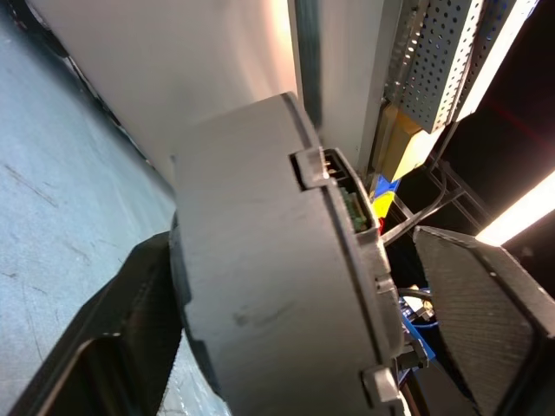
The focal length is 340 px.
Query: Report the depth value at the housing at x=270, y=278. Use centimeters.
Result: 6.5 cm
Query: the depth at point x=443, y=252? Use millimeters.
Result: 88 mm
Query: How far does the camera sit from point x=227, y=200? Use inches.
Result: 2.8 in
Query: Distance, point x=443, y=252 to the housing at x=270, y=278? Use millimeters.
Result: 50 mm
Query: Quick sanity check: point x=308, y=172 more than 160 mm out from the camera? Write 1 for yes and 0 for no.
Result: 0
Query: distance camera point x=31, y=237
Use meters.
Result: 0.200 m
